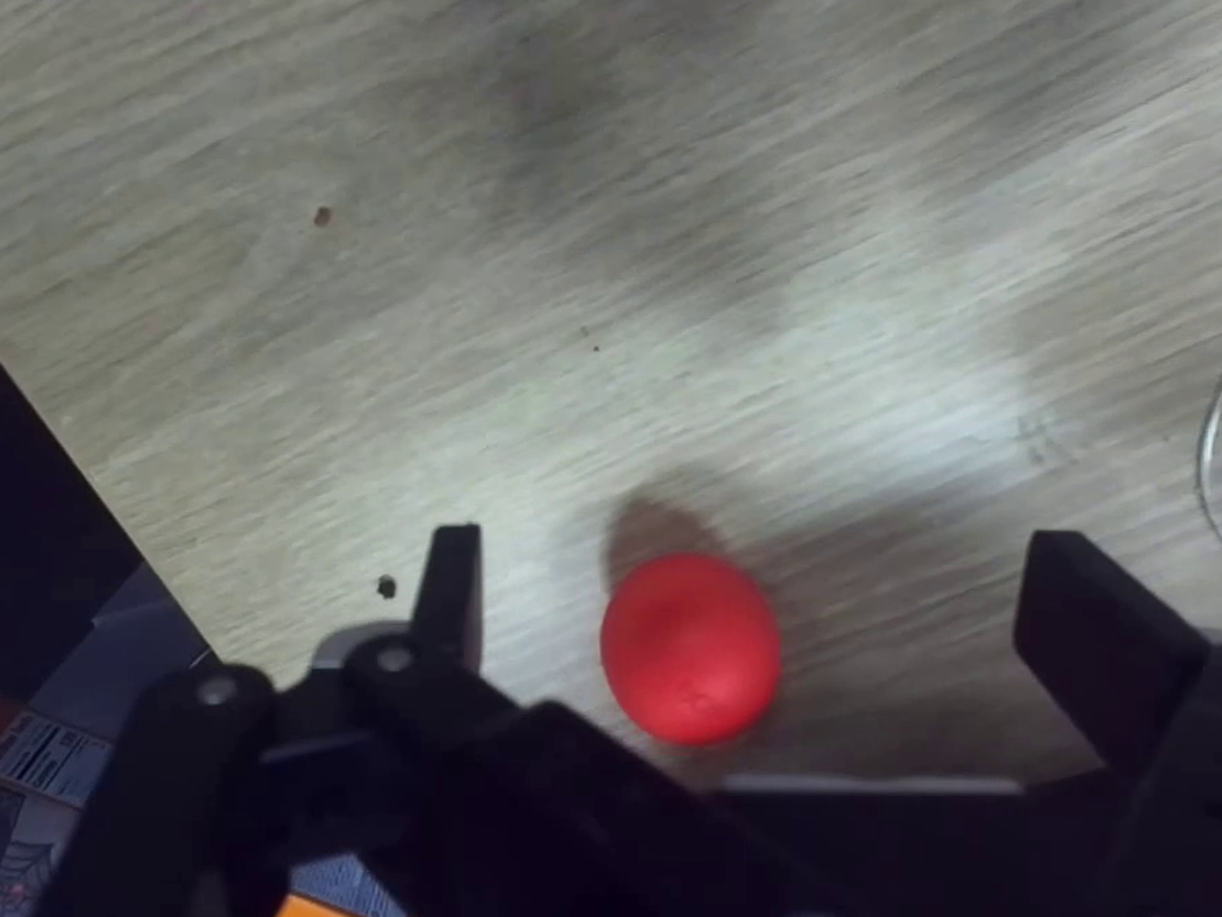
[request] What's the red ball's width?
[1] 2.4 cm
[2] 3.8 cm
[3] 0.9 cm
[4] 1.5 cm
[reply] [2] 3.8 cm
